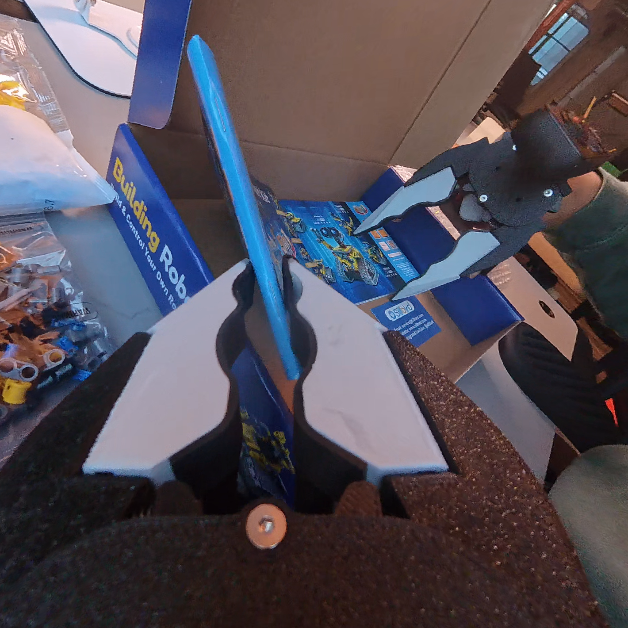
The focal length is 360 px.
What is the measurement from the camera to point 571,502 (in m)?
0.30

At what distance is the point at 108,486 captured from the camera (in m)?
0.06

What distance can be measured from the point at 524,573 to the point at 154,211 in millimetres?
197

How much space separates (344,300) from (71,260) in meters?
0.17

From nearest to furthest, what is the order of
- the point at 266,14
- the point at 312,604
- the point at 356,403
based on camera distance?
the point at 312,604
the point at 356,403
the point at 266,14

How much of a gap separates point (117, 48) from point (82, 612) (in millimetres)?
449

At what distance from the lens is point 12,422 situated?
0.441 ft

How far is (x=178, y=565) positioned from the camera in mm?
47

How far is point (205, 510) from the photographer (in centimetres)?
15.8

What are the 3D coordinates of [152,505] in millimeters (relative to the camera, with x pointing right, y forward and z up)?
(-28, 59, -32)

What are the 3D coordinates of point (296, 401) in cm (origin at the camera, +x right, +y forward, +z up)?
(-0.4, 7.8, -1.9)

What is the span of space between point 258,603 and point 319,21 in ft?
0.94

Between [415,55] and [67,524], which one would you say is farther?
[415,55]

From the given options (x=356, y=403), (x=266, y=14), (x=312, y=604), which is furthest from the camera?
(x=266, y=14)

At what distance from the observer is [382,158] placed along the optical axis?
397 millimetres

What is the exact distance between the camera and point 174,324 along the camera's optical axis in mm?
95

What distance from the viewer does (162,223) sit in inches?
7.12

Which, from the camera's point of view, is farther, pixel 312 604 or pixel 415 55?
pixel 415 55

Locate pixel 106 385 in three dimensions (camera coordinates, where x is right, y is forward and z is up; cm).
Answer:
(-4.7, 7.6, -1.6)

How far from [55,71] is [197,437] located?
13.92 inches

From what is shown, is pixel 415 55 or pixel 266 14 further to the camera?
pixel 415 55

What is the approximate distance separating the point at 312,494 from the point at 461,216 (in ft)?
0.91

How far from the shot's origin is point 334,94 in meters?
0.28
